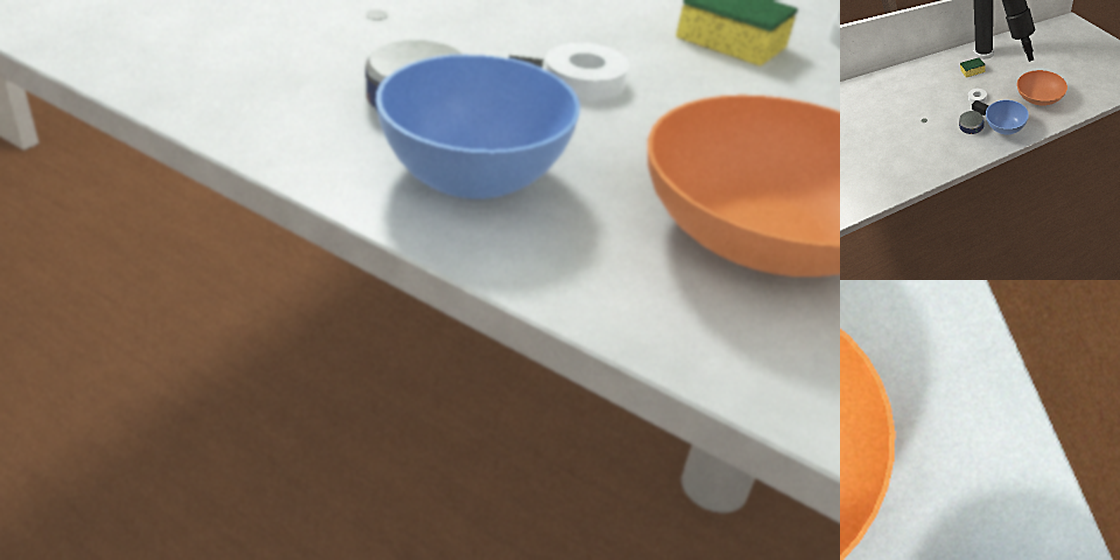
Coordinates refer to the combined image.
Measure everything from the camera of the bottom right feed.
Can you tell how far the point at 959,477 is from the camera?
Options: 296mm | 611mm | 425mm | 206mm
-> 425mm
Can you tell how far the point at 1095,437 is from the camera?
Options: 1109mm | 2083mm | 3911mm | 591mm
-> 1109mm
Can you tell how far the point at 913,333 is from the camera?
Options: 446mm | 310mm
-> 446mm
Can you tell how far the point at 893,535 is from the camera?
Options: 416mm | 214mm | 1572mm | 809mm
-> 416mm
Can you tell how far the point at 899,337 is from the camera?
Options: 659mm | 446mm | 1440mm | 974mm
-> 446mm
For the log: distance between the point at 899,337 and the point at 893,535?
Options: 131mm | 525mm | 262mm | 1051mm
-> 131mm
